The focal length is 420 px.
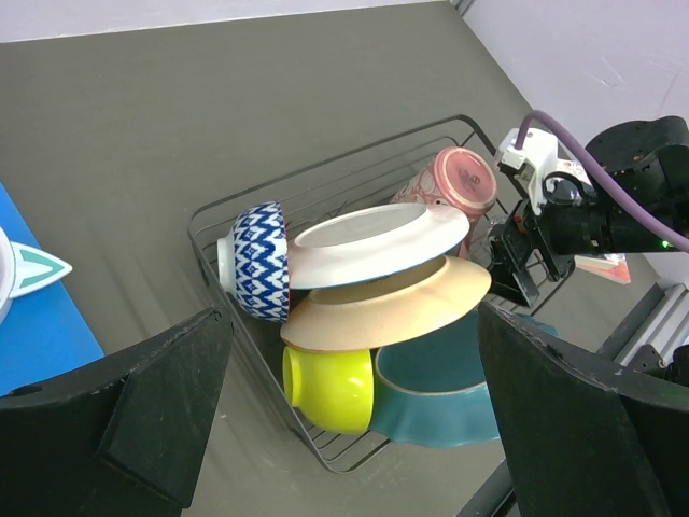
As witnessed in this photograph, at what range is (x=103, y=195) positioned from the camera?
44.0 cm

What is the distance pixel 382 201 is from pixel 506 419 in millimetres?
486

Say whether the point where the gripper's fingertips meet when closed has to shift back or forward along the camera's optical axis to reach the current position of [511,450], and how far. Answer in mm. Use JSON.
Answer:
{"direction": "back", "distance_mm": 34}

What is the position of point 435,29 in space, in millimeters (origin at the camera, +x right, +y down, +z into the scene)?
(168, -451, 820)

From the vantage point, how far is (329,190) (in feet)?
1.839

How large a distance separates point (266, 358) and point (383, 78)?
19.66 inches

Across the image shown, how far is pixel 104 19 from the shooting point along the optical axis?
19.87 inches

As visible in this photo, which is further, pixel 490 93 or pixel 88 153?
pixel 490 93

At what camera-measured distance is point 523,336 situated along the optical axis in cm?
10.8

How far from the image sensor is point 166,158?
0.484 m

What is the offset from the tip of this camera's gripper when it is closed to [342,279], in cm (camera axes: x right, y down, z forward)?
(-0.6, -0.3, 18.0)

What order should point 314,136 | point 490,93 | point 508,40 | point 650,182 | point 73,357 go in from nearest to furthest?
point 650,182 → point 73,357 → point 314,136 → point 490,93 → point 508,40

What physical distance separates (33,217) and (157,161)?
13.5cm

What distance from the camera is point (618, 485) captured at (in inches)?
2.71

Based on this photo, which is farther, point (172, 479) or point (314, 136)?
point (314, 136)

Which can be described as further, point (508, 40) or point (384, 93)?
point (508, 40)

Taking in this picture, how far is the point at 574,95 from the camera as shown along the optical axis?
2.662 ft

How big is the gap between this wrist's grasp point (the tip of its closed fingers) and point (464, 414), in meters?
0.215

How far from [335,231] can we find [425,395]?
6.84 inches

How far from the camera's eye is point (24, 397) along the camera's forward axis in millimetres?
67

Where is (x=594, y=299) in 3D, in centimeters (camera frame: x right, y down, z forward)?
(40.5, 6.7, 68.9)

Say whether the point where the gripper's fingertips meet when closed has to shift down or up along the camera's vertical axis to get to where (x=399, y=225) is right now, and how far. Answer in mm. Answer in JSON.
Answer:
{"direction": "up", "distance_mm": 48}

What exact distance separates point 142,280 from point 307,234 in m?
0.173

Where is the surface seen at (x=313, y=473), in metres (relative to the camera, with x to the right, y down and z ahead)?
(-0.036, 0.212, 0.415)

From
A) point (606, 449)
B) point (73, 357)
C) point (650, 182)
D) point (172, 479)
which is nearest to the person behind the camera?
point (606, 449)

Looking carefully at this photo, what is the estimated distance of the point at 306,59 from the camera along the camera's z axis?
641 mm

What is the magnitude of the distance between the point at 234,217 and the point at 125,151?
0.139m
